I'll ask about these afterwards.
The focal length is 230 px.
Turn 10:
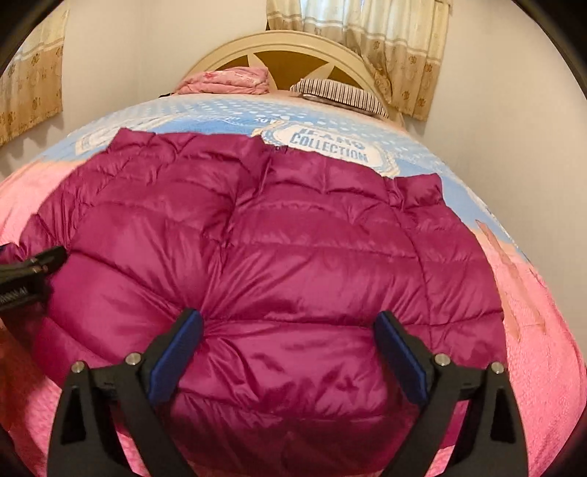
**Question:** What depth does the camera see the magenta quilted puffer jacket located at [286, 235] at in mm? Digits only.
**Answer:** 141

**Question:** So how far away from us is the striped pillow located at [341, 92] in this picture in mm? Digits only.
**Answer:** 1128

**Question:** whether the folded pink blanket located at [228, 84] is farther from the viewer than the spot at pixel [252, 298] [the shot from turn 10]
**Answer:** yes

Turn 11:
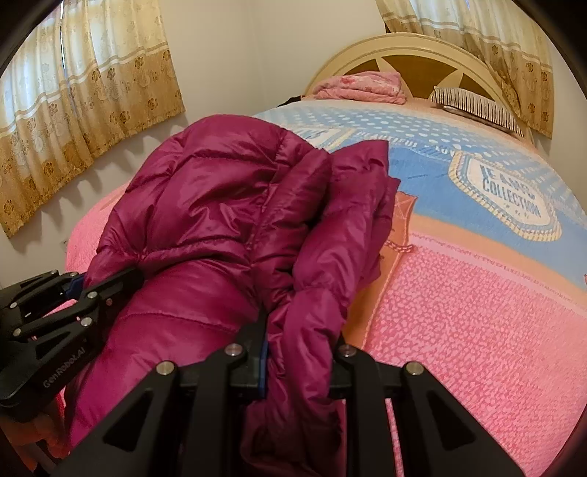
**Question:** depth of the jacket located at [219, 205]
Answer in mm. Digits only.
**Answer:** 132

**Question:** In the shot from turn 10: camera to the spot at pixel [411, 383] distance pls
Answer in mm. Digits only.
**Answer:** 64

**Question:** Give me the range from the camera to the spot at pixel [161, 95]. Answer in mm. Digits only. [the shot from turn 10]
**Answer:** 1411

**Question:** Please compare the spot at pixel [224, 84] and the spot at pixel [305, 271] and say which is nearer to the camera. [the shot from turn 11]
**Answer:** spot at pixel [305, 271]

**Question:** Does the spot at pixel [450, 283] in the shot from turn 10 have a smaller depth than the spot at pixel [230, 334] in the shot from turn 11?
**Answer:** no

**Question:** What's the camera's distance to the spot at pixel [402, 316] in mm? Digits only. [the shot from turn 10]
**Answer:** 116

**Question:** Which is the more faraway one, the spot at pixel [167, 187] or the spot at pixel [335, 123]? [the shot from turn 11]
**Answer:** spot at pixel [335, 123]

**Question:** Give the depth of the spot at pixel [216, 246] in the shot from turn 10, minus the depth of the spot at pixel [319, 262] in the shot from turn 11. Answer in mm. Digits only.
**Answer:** 44

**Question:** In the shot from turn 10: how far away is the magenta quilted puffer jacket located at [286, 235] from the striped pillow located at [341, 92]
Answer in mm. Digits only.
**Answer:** 1435

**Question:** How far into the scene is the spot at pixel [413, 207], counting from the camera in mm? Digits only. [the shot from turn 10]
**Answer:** 198

